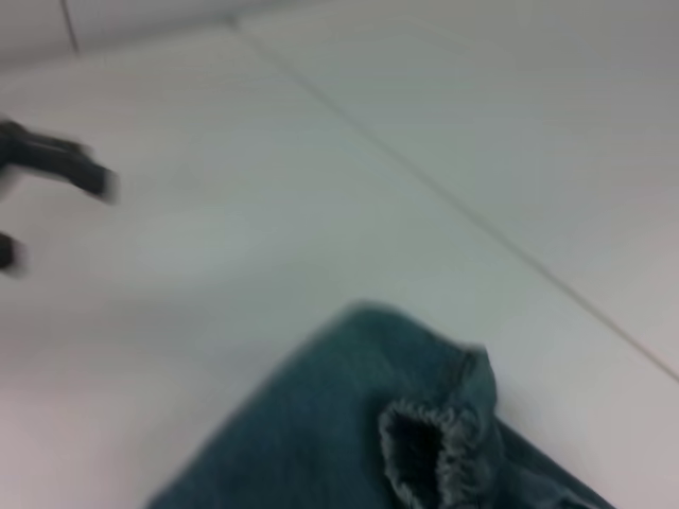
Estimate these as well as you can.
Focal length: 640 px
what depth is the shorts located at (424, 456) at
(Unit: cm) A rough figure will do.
36 cm
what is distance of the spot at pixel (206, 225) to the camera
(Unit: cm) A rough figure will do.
51 cm
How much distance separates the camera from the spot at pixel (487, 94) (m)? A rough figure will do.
0.67 m
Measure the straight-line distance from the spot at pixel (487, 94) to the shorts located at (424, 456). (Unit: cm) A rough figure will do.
43 cm
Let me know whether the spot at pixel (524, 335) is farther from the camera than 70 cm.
no
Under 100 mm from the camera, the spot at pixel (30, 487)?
no
